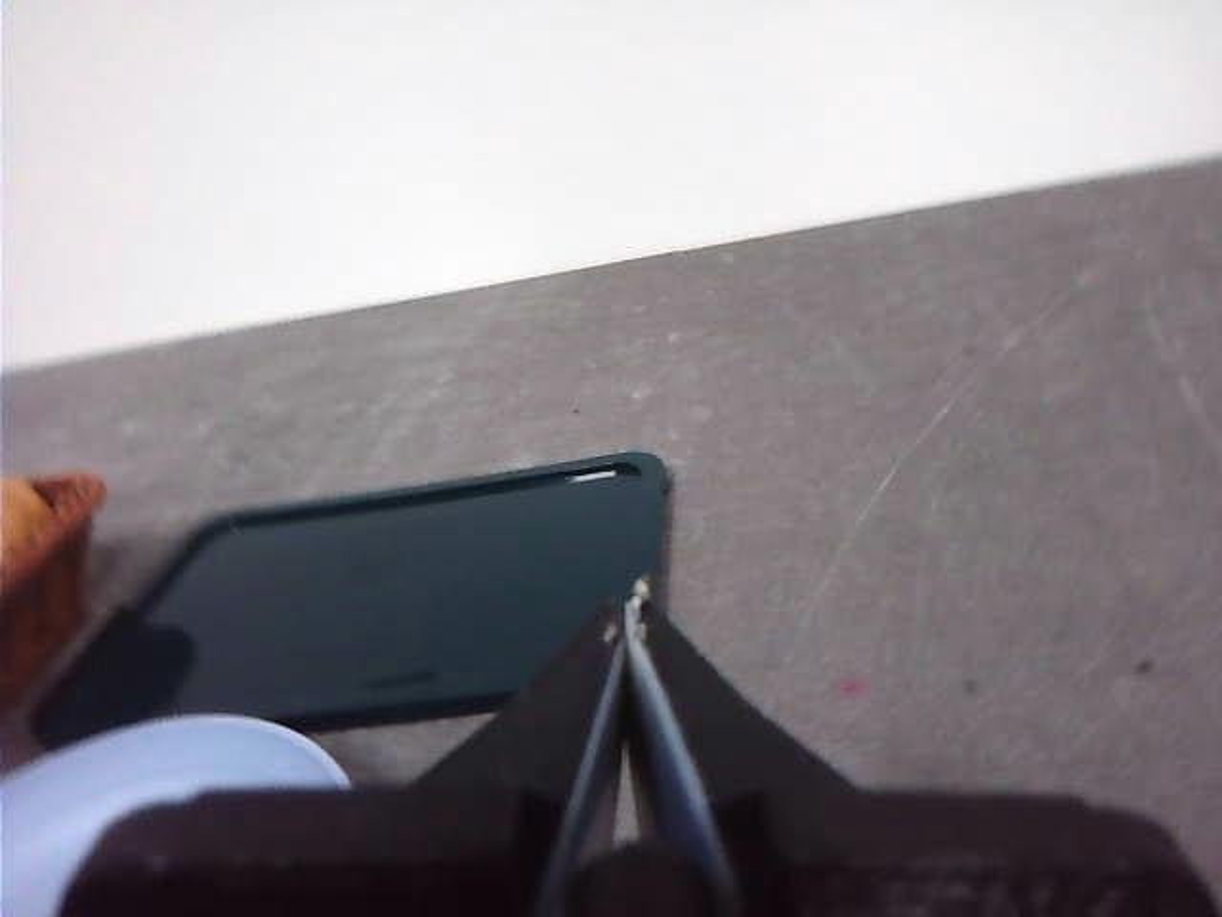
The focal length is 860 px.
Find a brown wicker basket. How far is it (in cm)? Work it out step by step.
Pixel: (44, 577)
Edge pixels: (26, 686), (62, 474)
Apparent span = sqrt((62 - 26)**2 + (686 - 474)**2) = 215 px
True span ~ 10.2 cm
Depth = focal length * true span / apparent span = 860 * 10.2 / 215 = 40.8 cm
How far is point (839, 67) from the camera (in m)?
0.673
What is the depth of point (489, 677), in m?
0.323
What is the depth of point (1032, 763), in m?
0.252
